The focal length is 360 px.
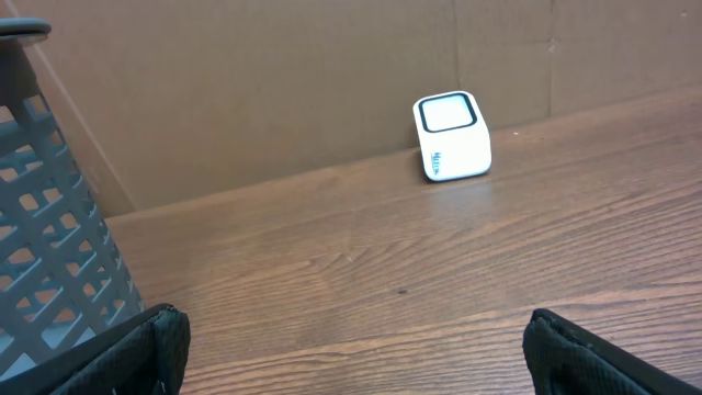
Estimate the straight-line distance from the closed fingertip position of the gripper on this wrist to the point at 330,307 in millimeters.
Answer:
257

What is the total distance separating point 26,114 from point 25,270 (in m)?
0.090

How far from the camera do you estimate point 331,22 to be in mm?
537

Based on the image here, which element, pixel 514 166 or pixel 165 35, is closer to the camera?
pixel 514 166

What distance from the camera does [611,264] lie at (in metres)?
0.307

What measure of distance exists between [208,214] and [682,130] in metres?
0.691

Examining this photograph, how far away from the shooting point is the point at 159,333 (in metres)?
0.085

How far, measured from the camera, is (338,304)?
34.2cm

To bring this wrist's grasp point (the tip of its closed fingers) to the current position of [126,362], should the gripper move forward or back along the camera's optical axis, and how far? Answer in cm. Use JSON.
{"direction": "back", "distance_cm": 2.1}

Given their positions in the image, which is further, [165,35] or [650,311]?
[165,35]

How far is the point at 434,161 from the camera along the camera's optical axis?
1.580ft

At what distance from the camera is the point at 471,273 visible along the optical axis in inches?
13.23

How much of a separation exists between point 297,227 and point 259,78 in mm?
268

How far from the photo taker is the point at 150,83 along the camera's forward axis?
0.590 meters

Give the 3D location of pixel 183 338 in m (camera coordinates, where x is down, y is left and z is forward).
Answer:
(0.039, 0.047, 0.099)

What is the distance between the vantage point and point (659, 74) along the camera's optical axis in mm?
574

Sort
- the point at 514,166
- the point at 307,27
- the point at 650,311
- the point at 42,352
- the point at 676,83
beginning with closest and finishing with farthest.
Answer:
1. the point at 42,352
2. the point at 650,311
3. the point at 514,166
4. the point at 307,27
5. the point at 676,83

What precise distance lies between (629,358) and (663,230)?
13.81 inches

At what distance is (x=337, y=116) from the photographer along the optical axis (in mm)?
610

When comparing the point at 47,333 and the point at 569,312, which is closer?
the point at 47,333

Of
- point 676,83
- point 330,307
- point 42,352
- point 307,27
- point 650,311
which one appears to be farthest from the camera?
point 676,83

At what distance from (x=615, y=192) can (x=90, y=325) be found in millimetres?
496

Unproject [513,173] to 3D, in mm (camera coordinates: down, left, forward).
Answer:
(-33, -214, 471)

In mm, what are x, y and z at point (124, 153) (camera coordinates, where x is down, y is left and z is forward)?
(-84, 422, 653)

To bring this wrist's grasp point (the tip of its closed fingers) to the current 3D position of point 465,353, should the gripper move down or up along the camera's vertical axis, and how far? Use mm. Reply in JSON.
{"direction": "down", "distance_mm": 84}

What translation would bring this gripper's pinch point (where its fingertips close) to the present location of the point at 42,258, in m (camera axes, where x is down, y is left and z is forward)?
(0.001, 0.179, 0.109)

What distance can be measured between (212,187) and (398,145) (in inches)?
14.25
